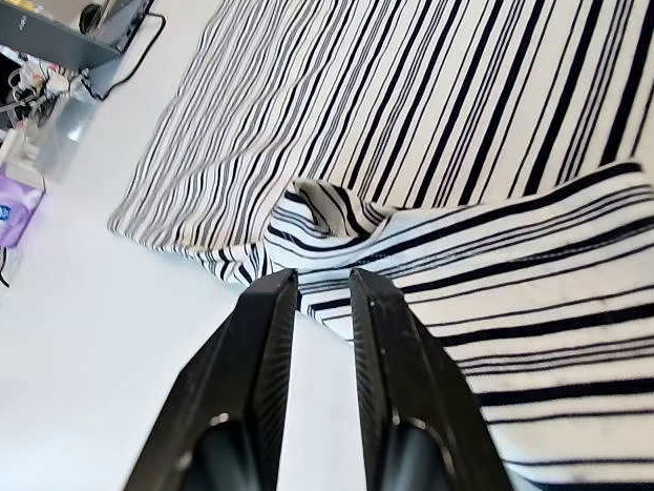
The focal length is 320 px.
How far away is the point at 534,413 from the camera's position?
0.09m

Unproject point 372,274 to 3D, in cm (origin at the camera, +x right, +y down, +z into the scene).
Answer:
(1.3, 0.8, 8.8)

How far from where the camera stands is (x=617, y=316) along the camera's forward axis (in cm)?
8.6

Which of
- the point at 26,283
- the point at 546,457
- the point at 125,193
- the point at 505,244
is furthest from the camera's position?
the point at 26,283

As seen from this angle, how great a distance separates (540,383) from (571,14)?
0.14 metres

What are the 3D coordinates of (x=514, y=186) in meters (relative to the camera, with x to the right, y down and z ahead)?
(0.068, -0.021, 0.116)

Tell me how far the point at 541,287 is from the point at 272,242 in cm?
10.6

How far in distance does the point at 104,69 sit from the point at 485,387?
29.70 inches

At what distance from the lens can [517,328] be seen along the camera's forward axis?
99mm

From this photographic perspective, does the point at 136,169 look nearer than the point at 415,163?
No

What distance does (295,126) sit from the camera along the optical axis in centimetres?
21.6

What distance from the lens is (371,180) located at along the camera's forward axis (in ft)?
0.52

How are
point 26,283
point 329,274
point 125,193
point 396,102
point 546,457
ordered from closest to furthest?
point 546,457
point 329,274
point 396,102
point 125,193
point 26,283

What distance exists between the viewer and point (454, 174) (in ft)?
0.44

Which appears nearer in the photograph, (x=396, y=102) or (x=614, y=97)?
(x=614, y=97)

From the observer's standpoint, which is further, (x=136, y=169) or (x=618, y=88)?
(x=136, y=169)

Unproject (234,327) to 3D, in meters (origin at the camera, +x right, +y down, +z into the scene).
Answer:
(-0.020, 0.017, 0.067)

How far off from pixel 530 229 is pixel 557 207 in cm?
1.1

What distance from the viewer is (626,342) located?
0.274 ft

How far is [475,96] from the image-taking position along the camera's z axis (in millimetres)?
143

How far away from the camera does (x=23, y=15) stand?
17.84 inches

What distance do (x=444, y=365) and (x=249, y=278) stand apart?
0.14 m

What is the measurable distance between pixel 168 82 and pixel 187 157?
0.520 feet
